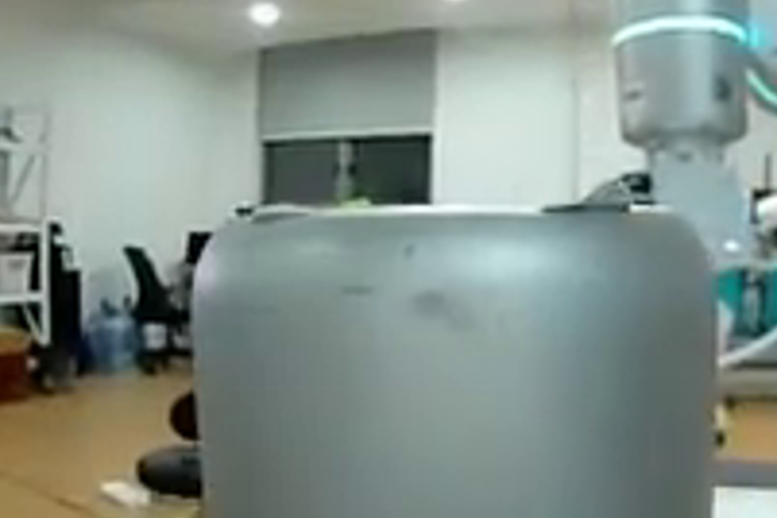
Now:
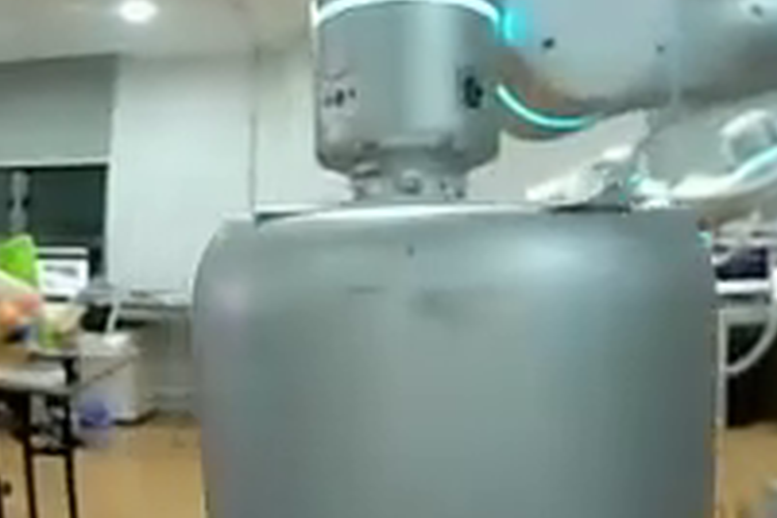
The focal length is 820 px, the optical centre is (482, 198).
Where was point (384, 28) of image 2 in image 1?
[662, 48]
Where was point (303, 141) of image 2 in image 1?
[616, 113]
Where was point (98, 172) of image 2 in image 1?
[422, 140]
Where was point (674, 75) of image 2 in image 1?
out of view
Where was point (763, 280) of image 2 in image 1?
out of view
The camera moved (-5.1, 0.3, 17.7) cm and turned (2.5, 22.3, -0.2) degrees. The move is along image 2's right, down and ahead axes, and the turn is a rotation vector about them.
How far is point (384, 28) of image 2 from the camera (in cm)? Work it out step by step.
Match in image 1: (662, 48)
Lens distortion: small
With the camera's turn undone = (662, 48) rotated by (-2.5, -22.3, 0.2) degrees = (339, 86)
Disparity in y = 86 - 28 = 58 px
Pixels from centre = 86 - 198 = -112 px
Depth = (focal length × move down - pixels from centre × move ahead) / disparity = (820 × 0.3 - (-112) × 17.7) / 58 = (246 - (-1982.4)) / 58 = 2228.4 / 58 = 38.4 cm
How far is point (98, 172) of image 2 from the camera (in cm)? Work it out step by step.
Match in image 1: (422, 140)
Lens distortion: too large to triangulate
Estimated depth ≈ 492.2 cm
